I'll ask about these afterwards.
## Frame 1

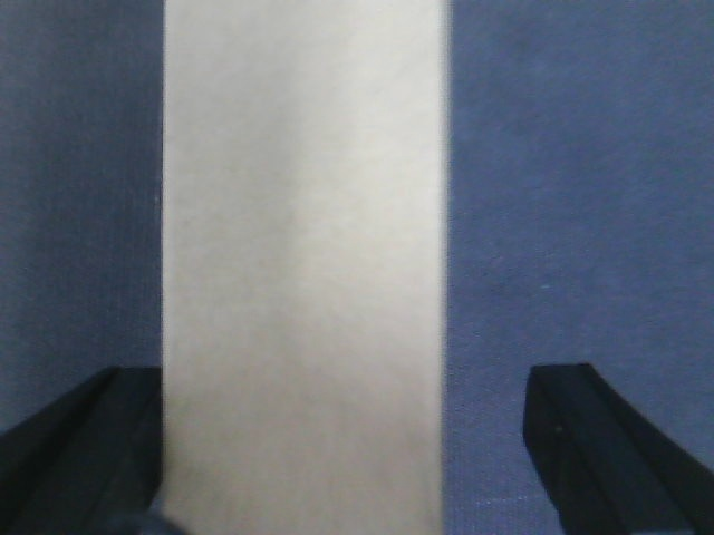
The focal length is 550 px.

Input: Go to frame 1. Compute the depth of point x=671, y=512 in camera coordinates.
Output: Point x=671, y=512 lies at roughly 6.8 centimeters from the camera.
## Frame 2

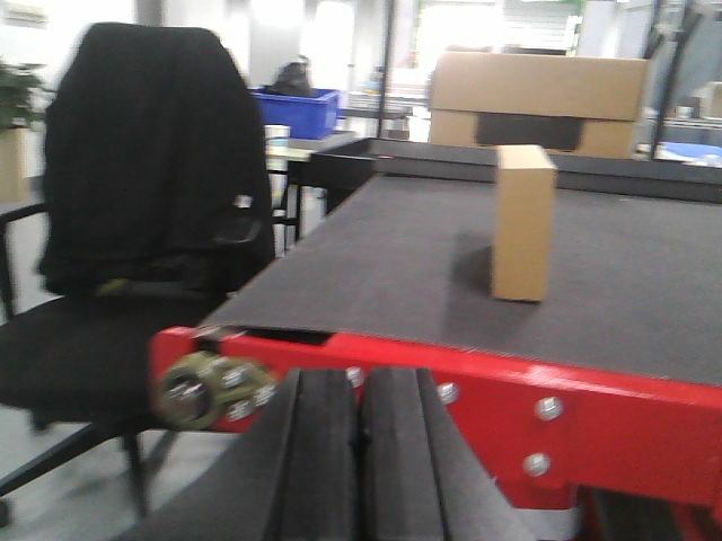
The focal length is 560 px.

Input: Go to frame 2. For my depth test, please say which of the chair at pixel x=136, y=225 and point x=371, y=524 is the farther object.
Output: When the chair at pixel x=136, y=225 and point x=371, y=524 are compared by camera distance, the farther is the chair at pixel x=136, y=225.
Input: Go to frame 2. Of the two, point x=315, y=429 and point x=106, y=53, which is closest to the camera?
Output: In the depth comparison of point x=315, y=429 and point x=106, y=53, the closer one is point x=315, y=429.
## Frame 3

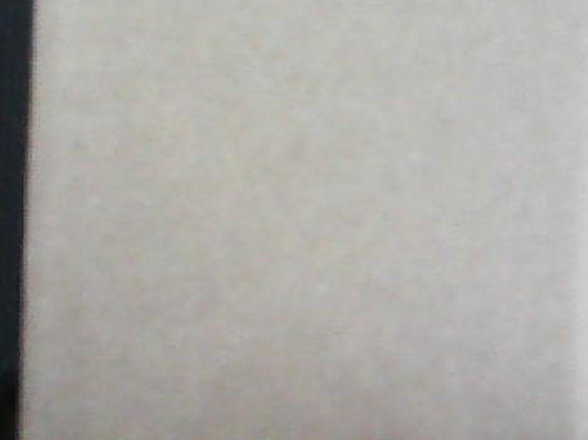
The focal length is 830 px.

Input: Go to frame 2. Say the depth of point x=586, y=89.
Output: The scene depth at point x=586, y=89 is 134.1 centimeters.
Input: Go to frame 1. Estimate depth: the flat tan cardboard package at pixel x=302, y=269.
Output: The distance between the camera and the flat tan cardboard package at pixel x=302, y=269 comes out to 10.0 centimeters.
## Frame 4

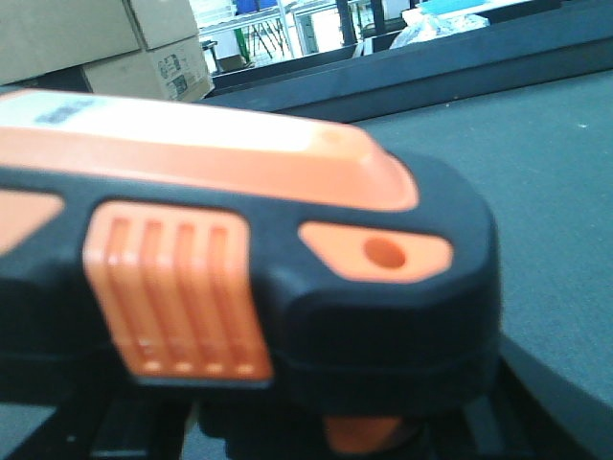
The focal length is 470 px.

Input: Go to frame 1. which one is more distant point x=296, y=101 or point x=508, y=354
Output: Ranking point x=296, y=101 and point x=508, y=354 by depth, the farther comes out as point x=508, y=354.
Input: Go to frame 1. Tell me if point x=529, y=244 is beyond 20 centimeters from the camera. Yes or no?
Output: yes
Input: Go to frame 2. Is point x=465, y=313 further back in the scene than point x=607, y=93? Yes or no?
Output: no
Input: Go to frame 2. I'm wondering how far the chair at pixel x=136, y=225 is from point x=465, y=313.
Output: Going straight from point x=465, y=313 to the chair at pixel x=136, y=225 covers 108.5 centimeters.
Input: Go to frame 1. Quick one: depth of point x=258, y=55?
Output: The z-distance from the camera to point x=258, y=55 is 10.5 centimeters.
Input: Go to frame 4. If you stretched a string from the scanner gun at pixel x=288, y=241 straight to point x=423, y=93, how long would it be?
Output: Between the scanner gun at pixel x=288, y=241 and point x=423, y=93, the distance is 63.1 centimeters.
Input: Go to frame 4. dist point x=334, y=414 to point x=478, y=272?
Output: The 3D distance between point x=334, y=414 and point x=478, y=272 comes to 2.8 centimeters.
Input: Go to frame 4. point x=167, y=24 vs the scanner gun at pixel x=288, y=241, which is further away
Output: Looking at point x=167, y=24 and the scanner gun at pixel x=288, y=241, the one further back is point x=167, y=24.
